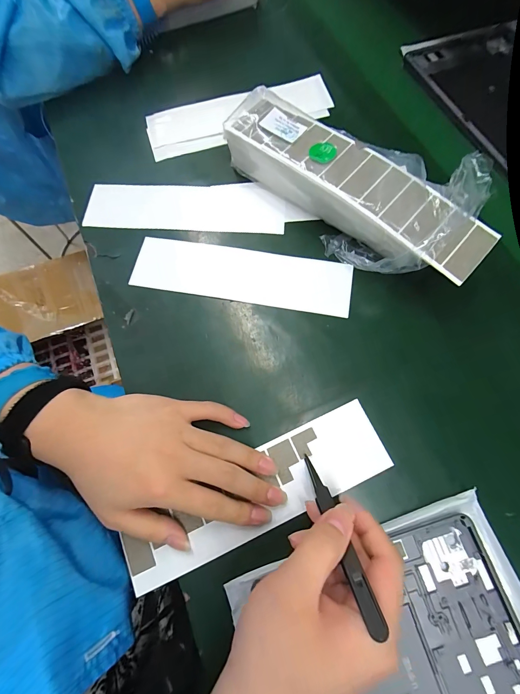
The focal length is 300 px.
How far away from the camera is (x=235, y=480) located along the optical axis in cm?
22.4

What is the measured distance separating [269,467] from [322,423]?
0.186 ft

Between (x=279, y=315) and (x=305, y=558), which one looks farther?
(x=279, y=315)

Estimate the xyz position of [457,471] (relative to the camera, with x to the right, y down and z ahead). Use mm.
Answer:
(156, 98, 241)

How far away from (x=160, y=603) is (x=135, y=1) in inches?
27.34

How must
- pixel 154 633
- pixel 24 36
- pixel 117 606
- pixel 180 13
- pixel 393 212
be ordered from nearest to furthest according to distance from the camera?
pixel 117 606
pixel 393 212
pixel 154 633
pixel 24 36
pixel 180 13

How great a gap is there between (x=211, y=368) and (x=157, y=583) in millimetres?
167

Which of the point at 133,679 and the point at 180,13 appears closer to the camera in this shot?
the point at 133,679

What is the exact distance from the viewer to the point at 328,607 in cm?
15.9

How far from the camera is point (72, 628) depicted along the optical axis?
0.18m

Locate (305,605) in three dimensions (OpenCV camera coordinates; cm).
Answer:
(2.3, 13.1, 15.5)

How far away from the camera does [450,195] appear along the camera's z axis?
0.26 m

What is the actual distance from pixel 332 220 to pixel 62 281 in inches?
32.43

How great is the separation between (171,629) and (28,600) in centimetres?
18.1

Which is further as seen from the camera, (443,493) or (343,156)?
(343,156)

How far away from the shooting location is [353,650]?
0.477ft

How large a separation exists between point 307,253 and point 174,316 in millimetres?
147

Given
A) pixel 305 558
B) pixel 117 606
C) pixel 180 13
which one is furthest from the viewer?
pixel 180 13

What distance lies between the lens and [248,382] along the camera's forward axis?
0.27 metres

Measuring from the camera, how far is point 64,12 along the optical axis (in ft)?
1.14

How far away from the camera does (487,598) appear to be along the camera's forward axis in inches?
8.28

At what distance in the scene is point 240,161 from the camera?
0.33 meters

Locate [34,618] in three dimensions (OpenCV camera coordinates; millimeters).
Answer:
(-129, 156, 175)
